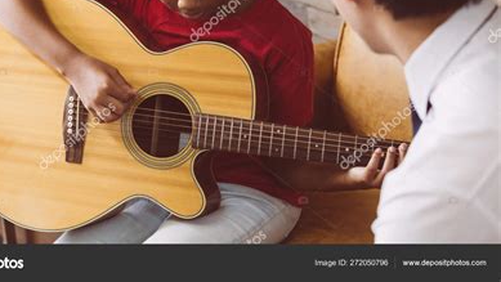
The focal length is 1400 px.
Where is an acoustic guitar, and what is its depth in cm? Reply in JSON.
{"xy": [128, 151], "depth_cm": 247.2}
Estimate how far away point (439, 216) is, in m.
1.892
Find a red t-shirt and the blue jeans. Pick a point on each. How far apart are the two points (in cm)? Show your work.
Red t-shirt: pixel (232, 30), depth ≈ 247.3 cm
Blue jeans: pixel (204, 229), depth ≈ 239.9 cm
Difference in the image plane ≈ 34.6 cm
Depth difference = 247.3 − 239.9 = 7.4 cm
Straight-line distance = √(difference in the image plane² + depth difference²) = √(34.6² + 7.4²) = 35.4 cm
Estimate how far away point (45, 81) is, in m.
2.561
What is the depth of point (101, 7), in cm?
253.6
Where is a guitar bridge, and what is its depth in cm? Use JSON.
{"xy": [74, 128], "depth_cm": 251.7}
